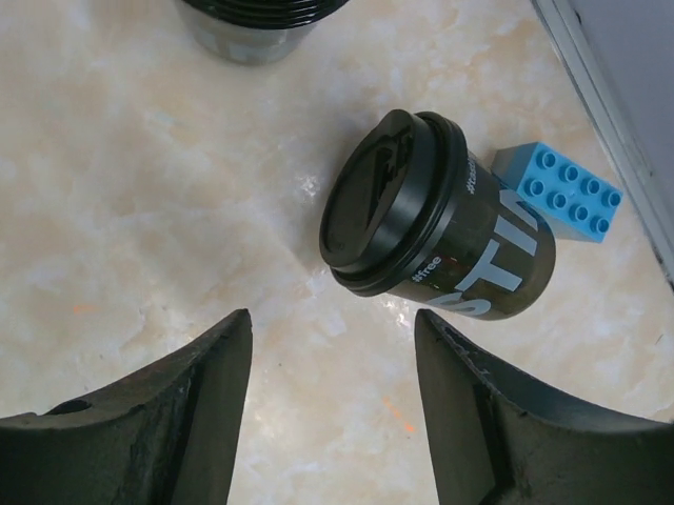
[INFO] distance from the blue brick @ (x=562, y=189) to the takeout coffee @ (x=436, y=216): 0.110 m.
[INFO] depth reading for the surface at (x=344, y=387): 0.269 m.
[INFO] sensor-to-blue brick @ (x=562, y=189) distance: 0.245 m.
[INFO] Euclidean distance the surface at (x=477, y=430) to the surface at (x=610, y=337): 0.282 m.
